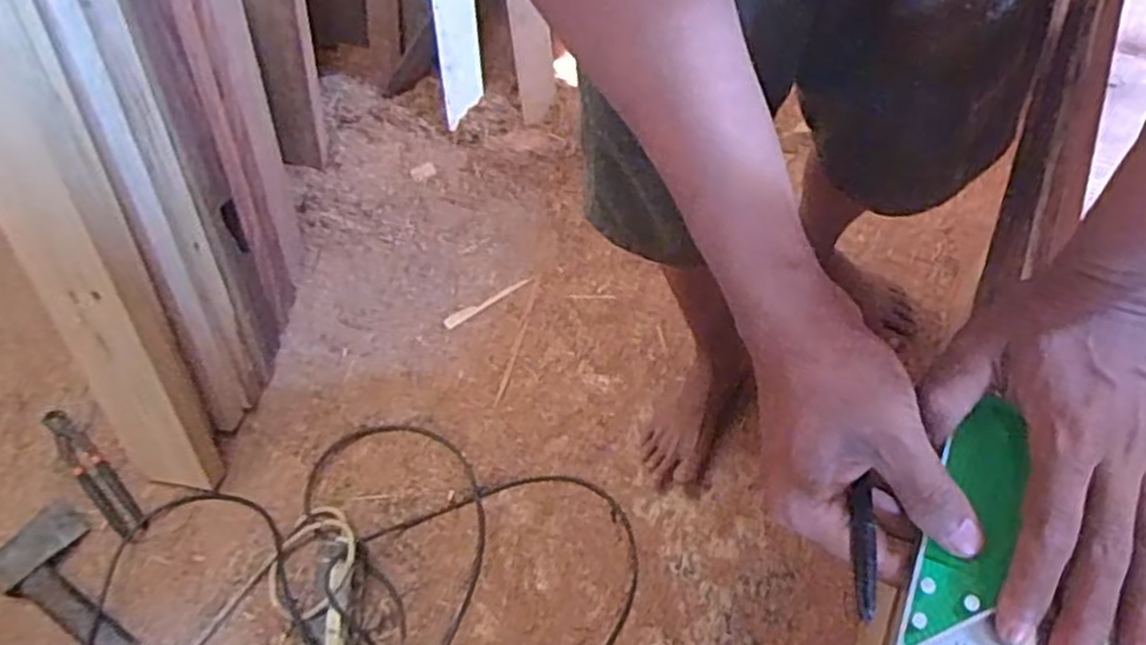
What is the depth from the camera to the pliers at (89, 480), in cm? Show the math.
Edge pixels: (47, 412), (138, 531)
Physical size across the view: about 20.5 cm
Size in pixels = sqrt((138 - 47)^2 + (531 - 412)^2) = 150 px
Focal length: about 780 px
Depth = focal length * physical size / size in pixels = 780 * 20.5 / 150 = 106.6 cm
